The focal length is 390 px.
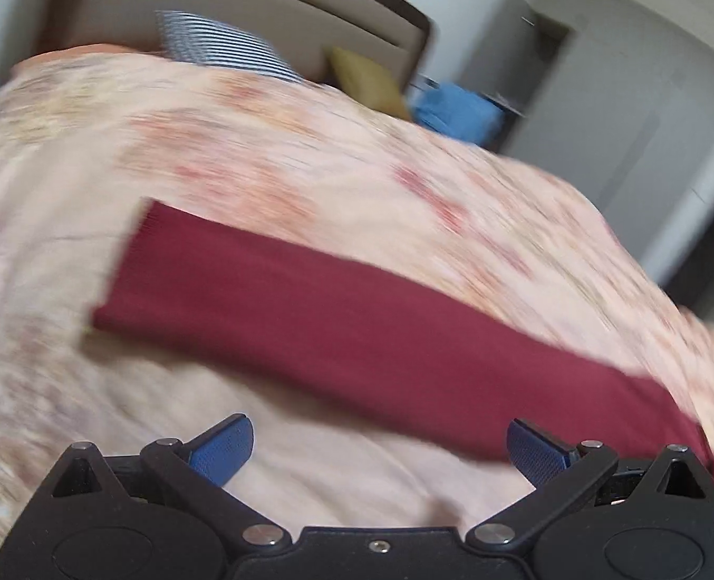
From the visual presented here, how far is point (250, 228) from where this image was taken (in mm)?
244

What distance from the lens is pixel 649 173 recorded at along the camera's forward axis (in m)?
2.091

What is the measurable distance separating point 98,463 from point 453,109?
2.744 m

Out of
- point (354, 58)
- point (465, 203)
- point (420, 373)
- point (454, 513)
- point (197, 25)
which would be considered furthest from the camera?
point (354, 58)

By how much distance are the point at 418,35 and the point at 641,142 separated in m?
1.689

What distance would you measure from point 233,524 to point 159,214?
0.637 feet

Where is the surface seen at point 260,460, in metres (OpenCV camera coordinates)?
(-0.035, 0.060, 0.128)

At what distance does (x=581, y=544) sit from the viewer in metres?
0.048

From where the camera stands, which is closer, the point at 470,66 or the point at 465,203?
the point at 465,203

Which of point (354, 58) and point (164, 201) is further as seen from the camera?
point (354, 58)

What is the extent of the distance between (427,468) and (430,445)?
0.014 meters

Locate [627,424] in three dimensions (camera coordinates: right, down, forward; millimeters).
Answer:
(218, 104, 250)

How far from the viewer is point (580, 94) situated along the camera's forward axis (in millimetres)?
2276

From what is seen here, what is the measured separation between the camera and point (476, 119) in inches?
93.08

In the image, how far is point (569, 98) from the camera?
234.0 cm

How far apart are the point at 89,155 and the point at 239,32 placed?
96.8 centimetres

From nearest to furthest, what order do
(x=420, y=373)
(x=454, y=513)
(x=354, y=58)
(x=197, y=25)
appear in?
(x=454, y=513), (x=420, y=373), (x=197, y=25), (x=354, y=58)

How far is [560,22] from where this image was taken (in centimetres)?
223.0

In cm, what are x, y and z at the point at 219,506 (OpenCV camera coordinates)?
(-2.8, 4.2, 6.6)

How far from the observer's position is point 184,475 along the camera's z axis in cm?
7.6

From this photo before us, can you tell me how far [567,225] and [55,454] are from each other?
127.2 centimetres

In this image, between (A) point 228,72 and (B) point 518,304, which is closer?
(B) point 518,304

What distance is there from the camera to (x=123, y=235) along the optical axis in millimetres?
191
